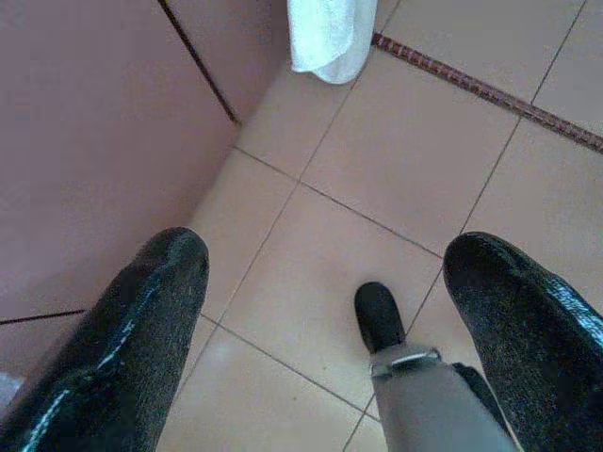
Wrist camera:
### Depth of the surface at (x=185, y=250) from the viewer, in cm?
Estimated at 8.6 cm.

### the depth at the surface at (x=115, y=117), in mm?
It's roughly 338 mm from the lens.

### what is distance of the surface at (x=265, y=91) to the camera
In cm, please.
I'd say 65.7 cm.

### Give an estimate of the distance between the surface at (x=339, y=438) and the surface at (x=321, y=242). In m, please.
Close to 0.331 m.

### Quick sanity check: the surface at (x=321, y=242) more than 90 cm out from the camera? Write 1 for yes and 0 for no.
0

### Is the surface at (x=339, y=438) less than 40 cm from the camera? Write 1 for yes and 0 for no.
0

